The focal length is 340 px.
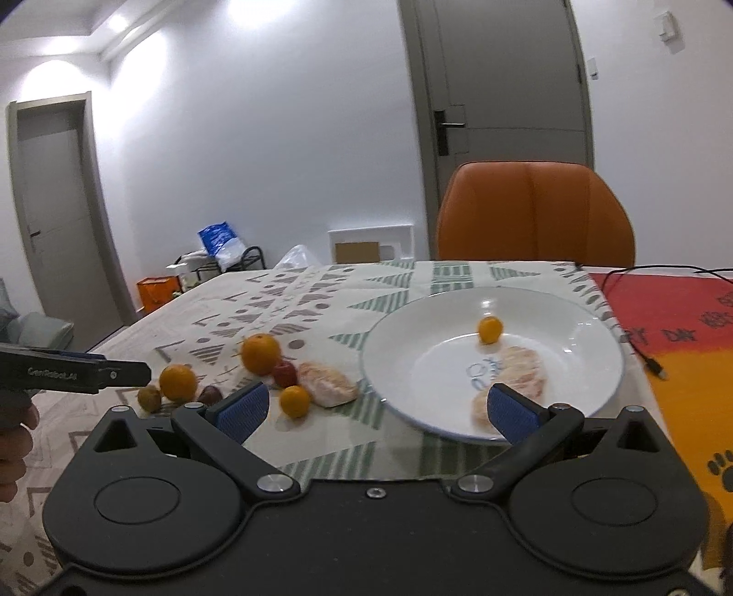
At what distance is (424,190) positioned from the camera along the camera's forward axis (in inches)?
64.77

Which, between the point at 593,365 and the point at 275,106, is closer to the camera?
the point at 593,365

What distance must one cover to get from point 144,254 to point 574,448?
300.3 cm

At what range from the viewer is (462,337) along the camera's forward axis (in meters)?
0.32

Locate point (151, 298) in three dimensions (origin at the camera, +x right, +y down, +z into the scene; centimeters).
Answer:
(-174.4, -3.5, 223.9)

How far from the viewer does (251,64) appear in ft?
5.06

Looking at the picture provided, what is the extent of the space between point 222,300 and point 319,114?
1.48m

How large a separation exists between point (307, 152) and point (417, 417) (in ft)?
5.93

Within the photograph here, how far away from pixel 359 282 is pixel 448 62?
1.47 metres

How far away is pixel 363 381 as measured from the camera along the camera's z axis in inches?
11.17

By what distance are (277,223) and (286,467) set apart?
188.6 centimetres

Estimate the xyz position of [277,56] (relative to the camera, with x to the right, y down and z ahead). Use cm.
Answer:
(-55.6, -138.5, 149.6)

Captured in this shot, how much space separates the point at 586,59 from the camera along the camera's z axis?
109.8 centimetres

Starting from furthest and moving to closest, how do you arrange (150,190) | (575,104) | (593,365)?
(150,190) → (575,104) → (593,365)

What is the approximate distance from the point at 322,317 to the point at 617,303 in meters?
0.38

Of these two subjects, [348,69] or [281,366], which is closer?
[281,366]

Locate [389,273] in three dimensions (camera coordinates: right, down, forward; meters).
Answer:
(0.019, -0.044, 0.520)

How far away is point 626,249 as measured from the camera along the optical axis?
612mm

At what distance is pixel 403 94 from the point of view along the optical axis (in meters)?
1.47

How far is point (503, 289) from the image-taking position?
1.083 feet

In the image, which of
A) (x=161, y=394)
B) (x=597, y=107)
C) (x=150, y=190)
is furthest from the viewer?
(x=150, y=190)

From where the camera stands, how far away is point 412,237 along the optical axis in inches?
68.71

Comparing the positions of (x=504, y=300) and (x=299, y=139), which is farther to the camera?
(x=299, y=139)
